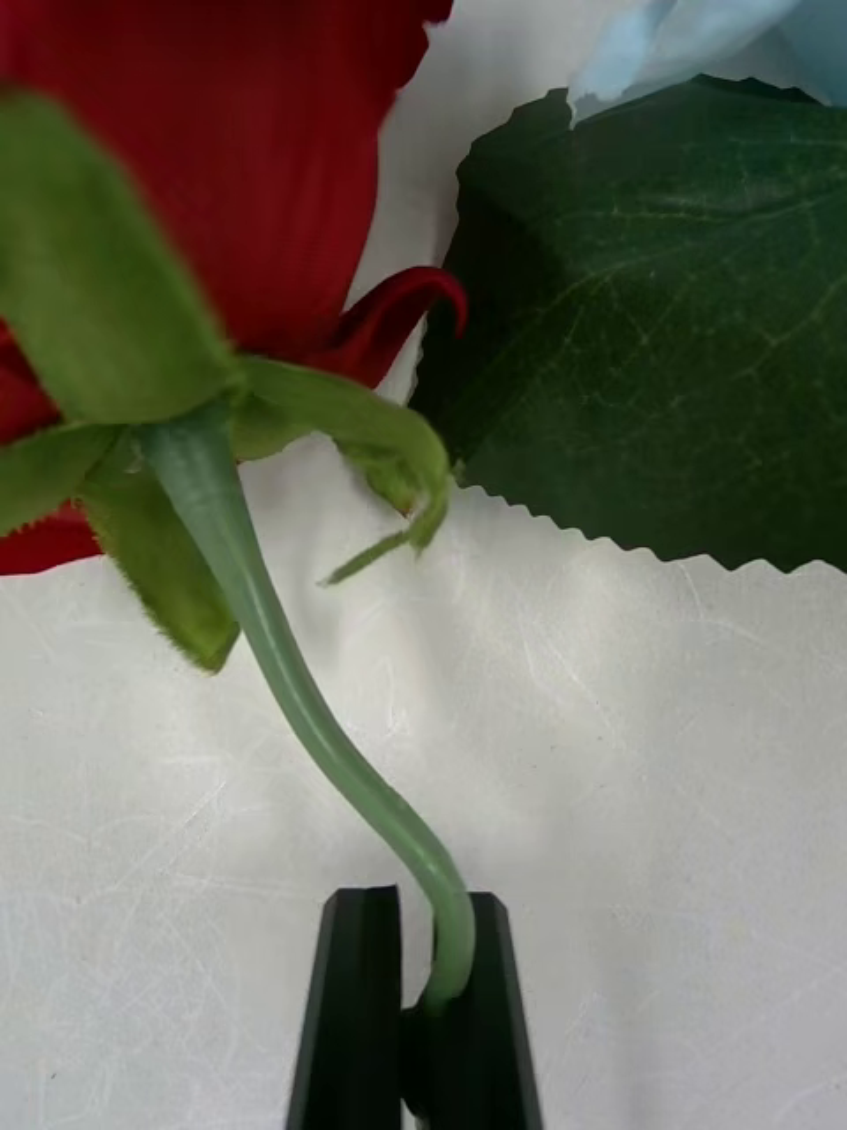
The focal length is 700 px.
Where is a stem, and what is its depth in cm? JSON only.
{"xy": [194, 465], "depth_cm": 8.0}
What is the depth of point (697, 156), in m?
0.079
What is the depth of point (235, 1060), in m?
0.133
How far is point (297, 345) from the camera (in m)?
0.102
